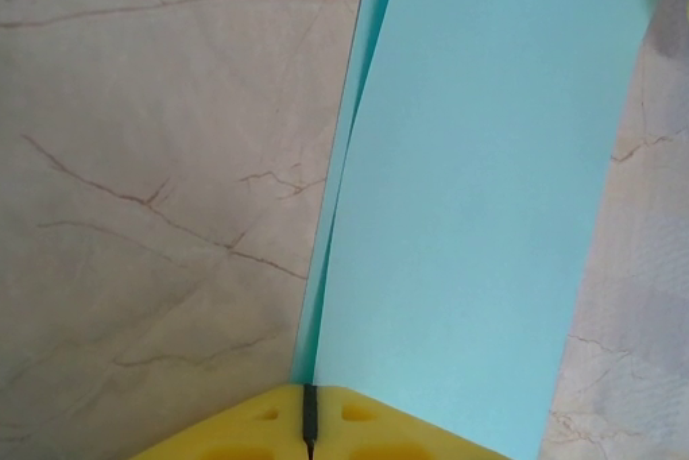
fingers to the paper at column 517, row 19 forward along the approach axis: 5 cm.
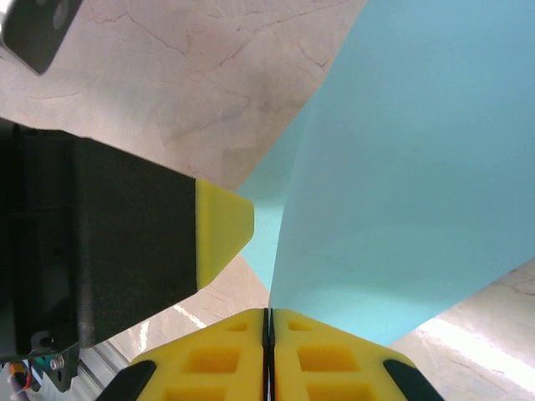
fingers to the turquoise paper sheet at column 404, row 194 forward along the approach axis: 4 cm.
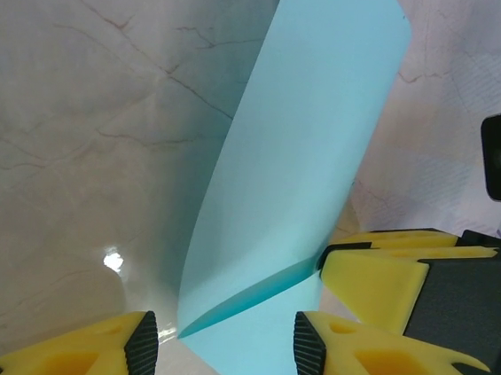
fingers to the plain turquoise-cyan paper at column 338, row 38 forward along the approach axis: 6 cm.
